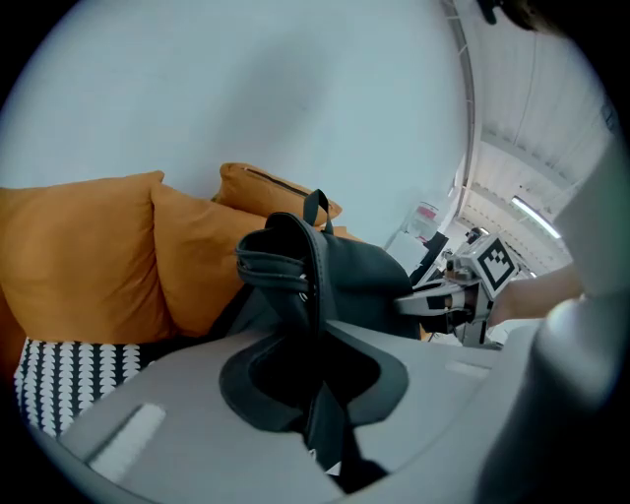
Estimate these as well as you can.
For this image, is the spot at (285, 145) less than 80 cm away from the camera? Yes
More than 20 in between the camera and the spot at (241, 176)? No
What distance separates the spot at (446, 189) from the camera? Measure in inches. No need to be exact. 67 in
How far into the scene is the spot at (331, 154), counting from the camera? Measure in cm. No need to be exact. 50 cm
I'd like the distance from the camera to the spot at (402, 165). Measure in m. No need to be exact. 0.78 m
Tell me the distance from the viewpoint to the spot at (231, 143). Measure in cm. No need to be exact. 31 cm
